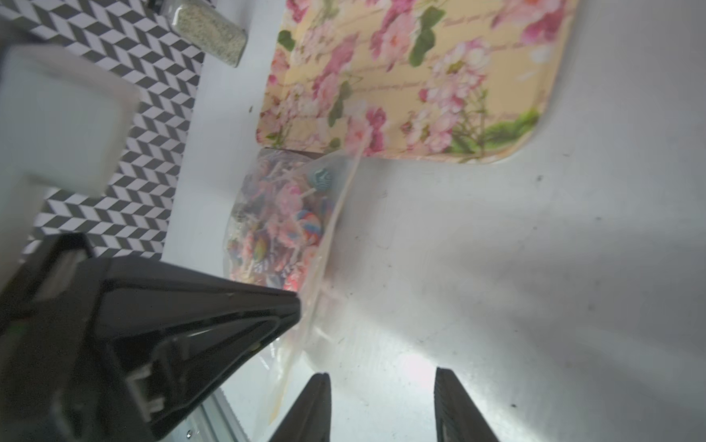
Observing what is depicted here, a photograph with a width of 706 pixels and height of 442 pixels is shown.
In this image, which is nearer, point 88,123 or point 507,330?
point 88,123

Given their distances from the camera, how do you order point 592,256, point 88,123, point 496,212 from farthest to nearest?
1. point 496,212
2. point 592,256
3. point 88,123

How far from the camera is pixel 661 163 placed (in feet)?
0.32

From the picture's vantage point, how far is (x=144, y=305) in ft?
0.34

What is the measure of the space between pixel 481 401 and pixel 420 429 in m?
0.04

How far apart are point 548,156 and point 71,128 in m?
0.17

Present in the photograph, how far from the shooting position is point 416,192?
169 mm

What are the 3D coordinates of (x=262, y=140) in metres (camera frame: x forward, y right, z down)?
(0.303, -0.098, -0.082)

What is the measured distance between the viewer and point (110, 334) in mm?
92

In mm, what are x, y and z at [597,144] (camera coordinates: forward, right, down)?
(112, 103, -30)

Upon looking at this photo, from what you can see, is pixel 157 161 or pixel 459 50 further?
pixel 157 161

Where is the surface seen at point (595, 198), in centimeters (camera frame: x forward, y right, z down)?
(10.9, 10.0, -0.9)

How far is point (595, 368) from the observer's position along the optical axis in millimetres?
98

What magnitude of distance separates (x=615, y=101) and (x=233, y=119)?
42.1 centimetres

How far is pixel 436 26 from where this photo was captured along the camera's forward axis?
0.18 m

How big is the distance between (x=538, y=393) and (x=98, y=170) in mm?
172

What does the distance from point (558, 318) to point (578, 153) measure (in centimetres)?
6.7

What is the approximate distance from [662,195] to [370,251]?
0.454 ft

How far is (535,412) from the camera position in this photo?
0.354 ft

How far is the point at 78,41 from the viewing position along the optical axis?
516 mm

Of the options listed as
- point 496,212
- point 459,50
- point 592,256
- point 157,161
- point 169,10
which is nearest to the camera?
point 592,256

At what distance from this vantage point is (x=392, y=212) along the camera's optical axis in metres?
0.18
